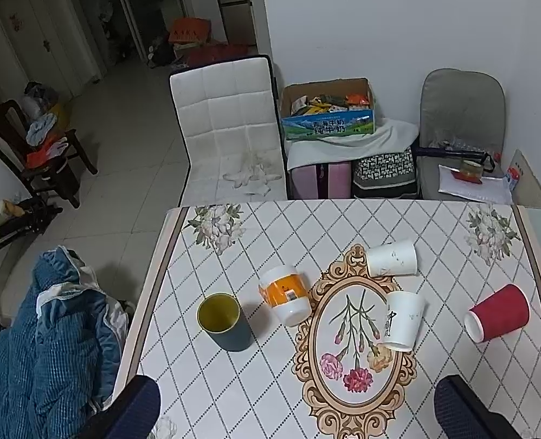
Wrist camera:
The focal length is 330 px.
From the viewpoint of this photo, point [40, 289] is 1.0 metres away.
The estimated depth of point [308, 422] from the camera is 0.4 metres.
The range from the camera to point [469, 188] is 1.1 metres.
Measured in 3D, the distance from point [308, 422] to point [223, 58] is 3.4 metres.
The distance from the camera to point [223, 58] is 3.1 metres.
